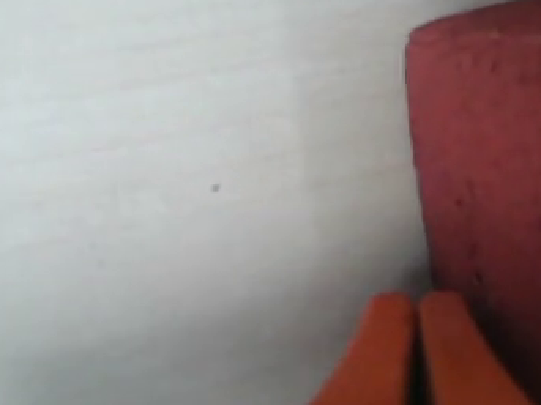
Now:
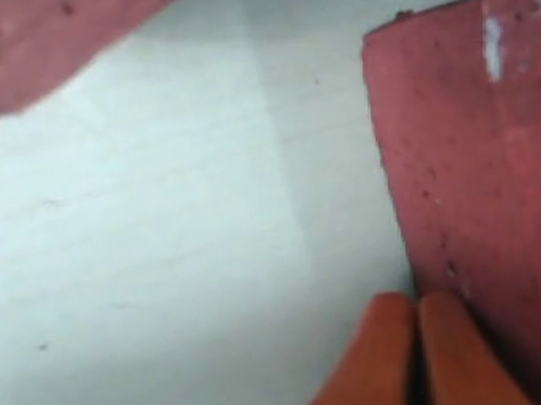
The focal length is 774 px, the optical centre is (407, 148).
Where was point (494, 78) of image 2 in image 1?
moved
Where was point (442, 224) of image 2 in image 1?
moved
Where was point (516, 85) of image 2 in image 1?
moved
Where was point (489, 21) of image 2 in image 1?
moved
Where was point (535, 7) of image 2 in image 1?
moved
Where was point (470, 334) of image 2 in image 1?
on the gripper
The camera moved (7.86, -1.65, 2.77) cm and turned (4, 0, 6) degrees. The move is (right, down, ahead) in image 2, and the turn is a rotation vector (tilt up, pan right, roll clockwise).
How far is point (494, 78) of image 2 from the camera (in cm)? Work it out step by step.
Same point in image 1: it moved, so can't triangulate
Depth by eye: about 8.8 cm
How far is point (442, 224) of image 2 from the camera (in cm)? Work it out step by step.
Same point in image 1: it moved, so can't triangulate
Depth by eye: about 11.4 cm
